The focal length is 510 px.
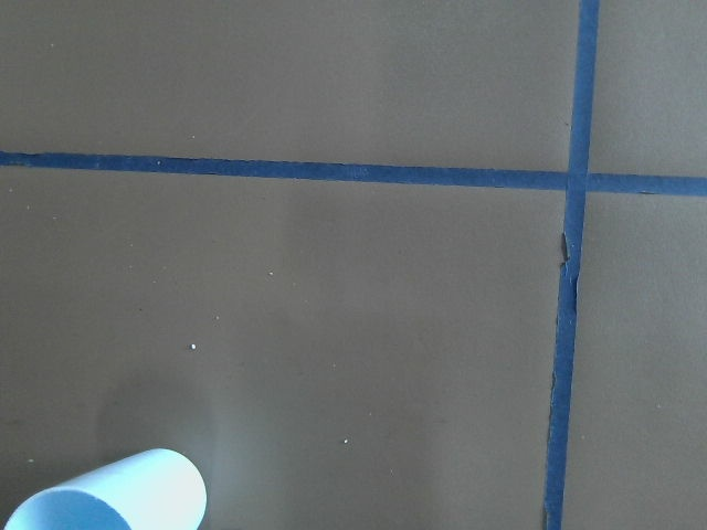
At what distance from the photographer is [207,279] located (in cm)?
31.0

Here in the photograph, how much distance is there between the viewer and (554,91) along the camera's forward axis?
0.923 feet

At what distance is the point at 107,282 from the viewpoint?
319 millimetres

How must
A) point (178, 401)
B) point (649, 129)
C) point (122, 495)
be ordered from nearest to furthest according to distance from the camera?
1. point (122, 495)
2. point (649, 129)
3. point (178, 401)

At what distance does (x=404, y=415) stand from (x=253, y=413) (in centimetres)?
9.0

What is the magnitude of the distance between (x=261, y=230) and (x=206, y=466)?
0.483ft

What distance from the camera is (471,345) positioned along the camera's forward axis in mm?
287

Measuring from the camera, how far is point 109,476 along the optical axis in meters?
0.253

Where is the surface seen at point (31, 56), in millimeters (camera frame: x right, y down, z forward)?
(-209, -133, 328)

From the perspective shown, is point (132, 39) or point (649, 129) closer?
point (649, 129)

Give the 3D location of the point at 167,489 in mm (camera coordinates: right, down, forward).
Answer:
(-99, 119, 269)

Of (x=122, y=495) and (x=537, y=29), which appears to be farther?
(x=537, y=29)

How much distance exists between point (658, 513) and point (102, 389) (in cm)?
33.0

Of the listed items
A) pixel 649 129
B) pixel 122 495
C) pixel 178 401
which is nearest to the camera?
pixel 122 495

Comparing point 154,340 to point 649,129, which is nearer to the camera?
point 649,129

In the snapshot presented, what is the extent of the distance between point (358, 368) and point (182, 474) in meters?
0.116

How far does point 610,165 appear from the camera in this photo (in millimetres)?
277

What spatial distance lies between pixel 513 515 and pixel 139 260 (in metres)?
0.265

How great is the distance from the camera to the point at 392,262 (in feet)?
0.963

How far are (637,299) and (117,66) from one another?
13.22 inches

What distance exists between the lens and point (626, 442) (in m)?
0.275

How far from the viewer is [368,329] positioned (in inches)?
11.63

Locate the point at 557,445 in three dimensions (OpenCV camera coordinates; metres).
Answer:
(0.111, 0.100, 0.280)
